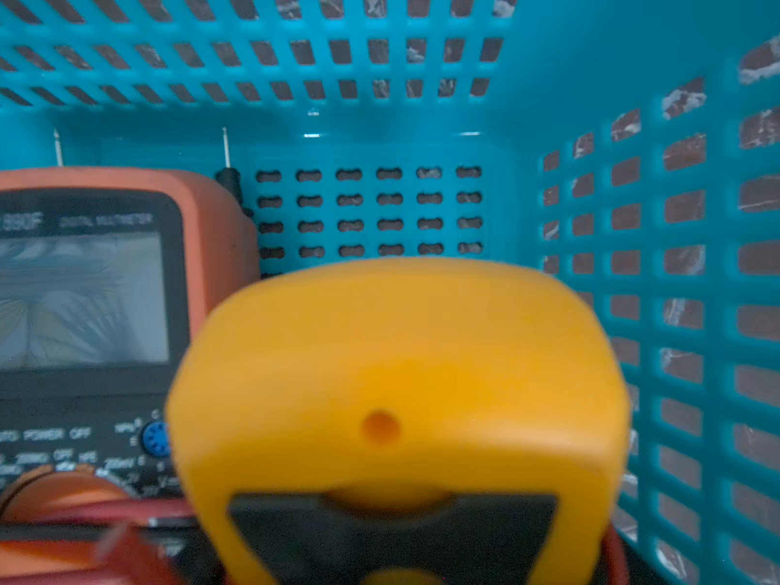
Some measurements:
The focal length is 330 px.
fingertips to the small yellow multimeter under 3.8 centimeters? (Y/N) N
